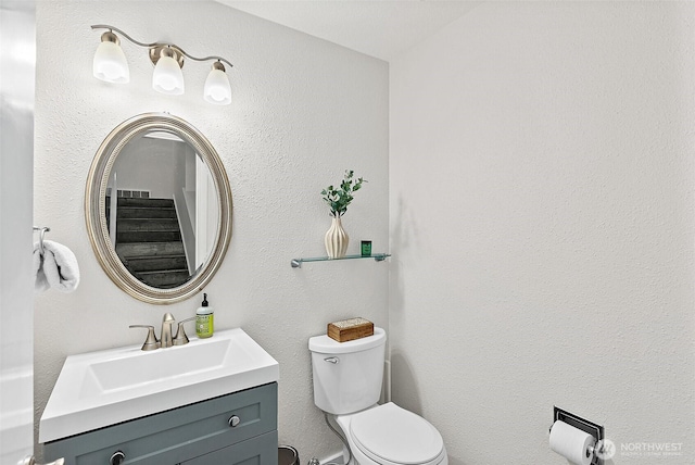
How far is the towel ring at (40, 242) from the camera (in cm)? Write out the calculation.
Edges: (41, 227), (42, 254)
Real size ≈ 6.7 cm
Apparent size = √((42 - 41)² + (254 - 227)²) = 27 px
Focal length ≈ 360 px
Distance from the camera = focal length × real size / apparent size = 360 × 6.7 / 27 = 89.3 cm
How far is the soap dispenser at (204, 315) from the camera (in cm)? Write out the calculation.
Edges: (204, 292), (204, 338)
Real size ≈ 20.3 cm
Apparent size = 338 - 292 = 46 px
Distance from the camera = focal length × real size / apparent size = 360 × 20.3 / 46 = 158.9 cm
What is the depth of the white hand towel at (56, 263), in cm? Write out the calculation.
Edges: (56, 242), (56, 290)
Real size ≈ 12.1 cm
Apparent size = 290 - 242 = 48 px
Distance from the camera = focal length × real size / apparent size = 360 × 12.1 / 48 = 90.8 cm
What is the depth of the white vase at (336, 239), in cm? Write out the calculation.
Edges: (337, 214), (340, 258)
Real size ≈ 23.6 cm
Apparent size = √((340 - 337)² + (258 - 214)²) = 44 px
Distance from the camera = focal length × real size / apparent size = 360 × 23.6 / 44 = 193.1 cm
